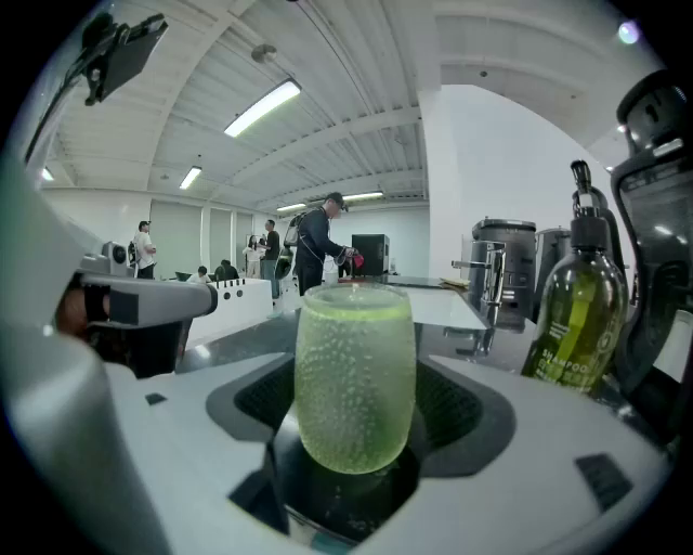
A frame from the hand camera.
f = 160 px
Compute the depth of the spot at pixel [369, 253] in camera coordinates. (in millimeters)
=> ~1880 millimeters
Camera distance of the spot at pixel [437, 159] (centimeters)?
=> ~117.7 centimeters
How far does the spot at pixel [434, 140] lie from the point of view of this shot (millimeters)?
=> ~1156 millimeters
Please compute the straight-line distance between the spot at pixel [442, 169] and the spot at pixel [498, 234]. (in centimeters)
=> ~75.8 centimeters
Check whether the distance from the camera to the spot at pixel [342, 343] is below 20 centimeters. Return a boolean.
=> true
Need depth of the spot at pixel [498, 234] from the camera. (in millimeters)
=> ~1120 millimeters
